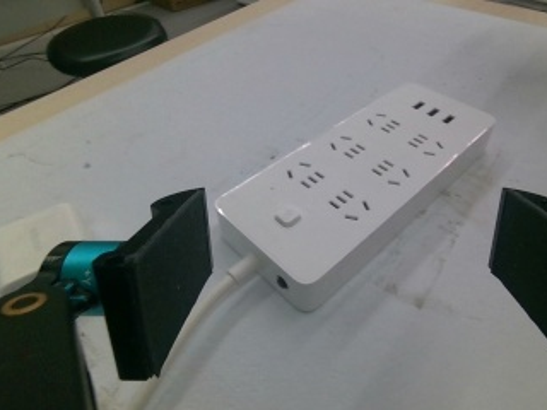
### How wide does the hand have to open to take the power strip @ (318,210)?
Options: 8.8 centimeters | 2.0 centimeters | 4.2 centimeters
8.8 centimeters

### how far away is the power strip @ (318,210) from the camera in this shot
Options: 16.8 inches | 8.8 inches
8.8 inches

